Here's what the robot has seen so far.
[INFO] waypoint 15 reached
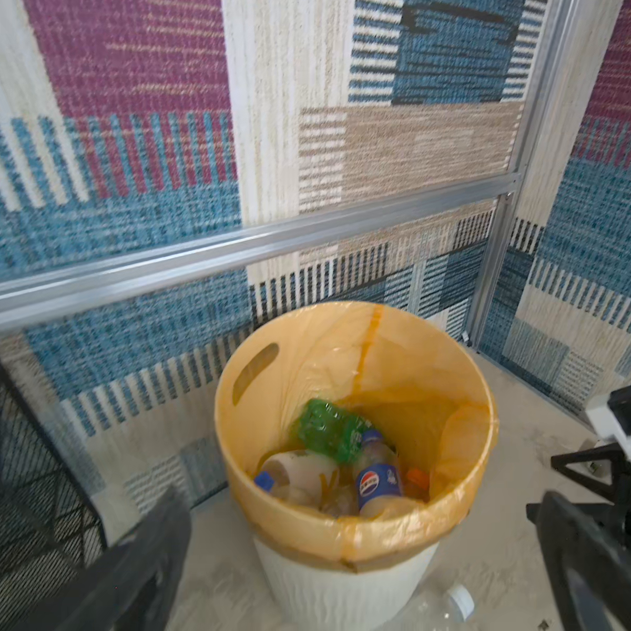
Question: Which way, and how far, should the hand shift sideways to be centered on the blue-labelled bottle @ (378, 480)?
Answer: Right: 2.0 cm.

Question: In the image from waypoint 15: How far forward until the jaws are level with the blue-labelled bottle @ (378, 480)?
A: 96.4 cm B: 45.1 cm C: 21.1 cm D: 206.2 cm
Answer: C

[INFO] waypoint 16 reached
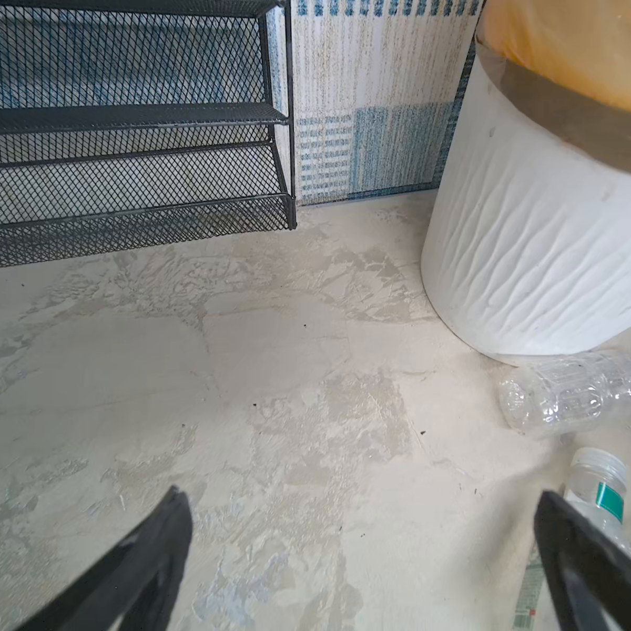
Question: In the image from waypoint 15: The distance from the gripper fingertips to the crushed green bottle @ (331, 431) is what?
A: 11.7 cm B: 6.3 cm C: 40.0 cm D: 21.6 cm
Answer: C

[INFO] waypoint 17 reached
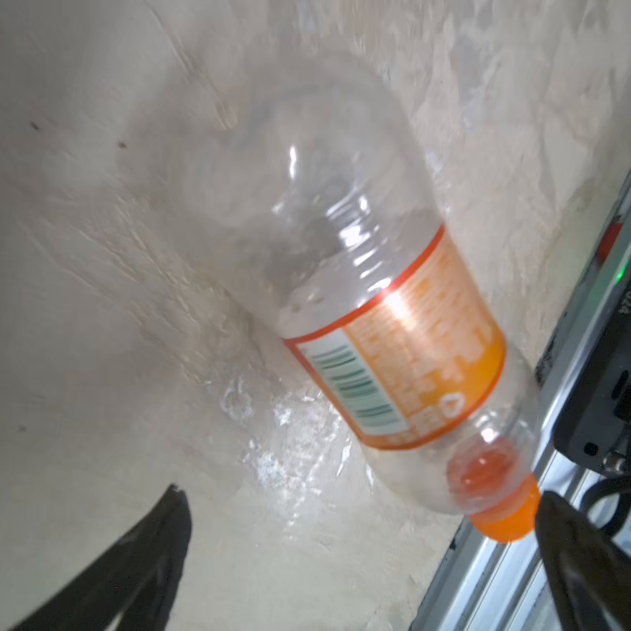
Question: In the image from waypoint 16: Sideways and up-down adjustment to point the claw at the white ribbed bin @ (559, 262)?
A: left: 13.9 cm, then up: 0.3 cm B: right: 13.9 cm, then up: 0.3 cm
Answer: B

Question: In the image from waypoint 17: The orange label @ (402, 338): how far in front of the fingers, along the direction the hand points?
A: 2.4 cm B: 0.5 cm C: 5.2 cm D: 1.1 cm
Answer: A

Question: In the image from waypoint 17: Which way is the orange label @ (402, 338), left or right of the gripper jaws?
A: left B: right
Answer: B

